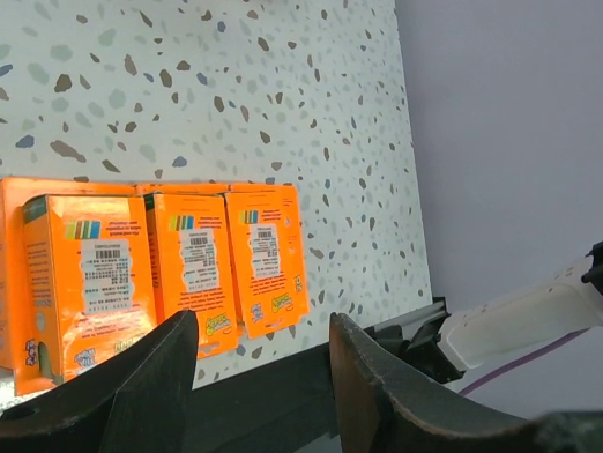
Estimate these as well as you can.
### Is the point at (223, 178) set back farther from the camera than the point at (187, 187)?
Yes.

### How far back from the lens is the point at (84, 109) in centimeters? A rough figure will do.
It's about 40 cm away.

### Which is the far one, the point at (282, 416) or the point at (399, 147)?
The point at (399, 147) is further.

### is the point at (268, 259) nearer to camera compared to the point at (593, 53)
Yes.

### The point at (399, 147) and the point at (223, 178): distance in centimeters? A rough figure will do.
It's about 45 cm.

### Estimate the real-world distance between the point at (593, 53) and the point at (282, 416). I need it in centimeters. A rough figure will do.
It's about 74 cm.

